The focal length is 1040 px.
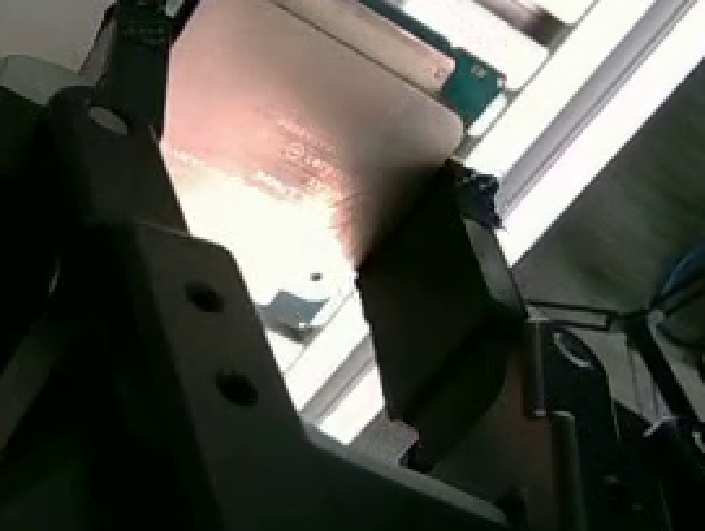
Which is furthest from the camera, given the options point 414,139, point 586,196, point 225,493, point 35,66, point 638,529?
point 586,196

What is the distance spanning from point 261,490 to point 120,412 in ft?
0.045

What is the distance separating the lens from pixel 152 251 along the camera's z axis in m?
0.086

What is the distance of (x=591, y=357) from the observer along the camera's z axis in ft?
0.405

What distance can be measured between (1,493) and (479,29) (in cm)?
23.2

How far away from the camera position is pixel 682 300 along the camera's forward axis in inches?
50.66

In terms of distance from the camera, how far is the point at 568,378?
0.115 m

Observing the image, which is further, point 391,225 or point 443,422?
point 391,225

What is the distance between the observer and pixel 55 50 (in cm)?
26.2

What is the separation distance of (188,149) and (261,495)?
3.16 inches

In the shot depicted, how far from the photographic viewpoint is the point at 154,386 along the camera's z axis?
7.5 centimetres

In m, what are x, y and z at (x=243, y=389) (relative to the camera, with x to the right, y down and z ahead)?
(-0.009, 0.010, 0.080)

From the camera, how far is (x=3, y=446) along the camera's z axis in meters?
0.092

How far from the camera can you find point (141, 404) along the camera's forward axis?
7.5 centimetres

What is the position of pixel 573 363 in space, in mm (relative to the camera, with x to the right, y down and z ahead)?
(24, 11, 120)

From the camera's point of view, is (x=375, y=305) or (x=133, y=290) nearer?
(x=133, y=290)

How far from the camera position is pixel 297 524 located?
70 mm

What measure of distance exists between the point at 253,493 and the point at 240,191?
8.2cm

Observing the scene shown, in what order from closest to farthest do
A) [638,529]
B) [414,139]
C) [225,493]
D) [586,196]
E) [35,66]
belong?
1. [225,493]
2. [638,529]
3. [35,66]
4. [414,139]
5. [586,196]

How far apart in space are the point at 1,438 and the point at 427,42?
78mm

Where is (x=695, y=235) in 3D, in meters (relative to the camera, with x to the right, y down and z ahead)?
(0.436, -0.040, 1.395)

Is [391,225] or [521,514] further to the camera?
[391,225]

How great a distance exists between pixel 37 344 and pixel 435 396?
58 mm
